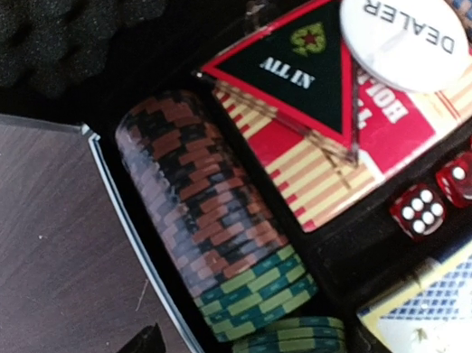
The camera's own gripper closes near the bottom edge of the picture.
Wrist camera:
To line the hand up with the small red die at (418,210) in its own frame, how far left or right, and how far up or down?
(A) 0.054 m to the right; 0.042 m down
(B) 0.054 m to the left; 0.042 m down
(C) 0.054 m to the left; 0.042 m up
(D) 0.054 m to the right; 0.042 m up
D
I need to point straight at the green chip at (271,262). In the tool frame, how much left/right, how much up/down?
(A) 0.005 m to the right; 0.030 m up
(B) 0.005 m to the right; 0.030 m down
A
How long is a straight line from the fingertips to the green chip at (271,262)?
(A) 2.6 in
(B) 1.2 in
B
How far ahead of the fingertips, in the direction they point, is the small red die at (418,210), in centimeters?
1.7 cm.
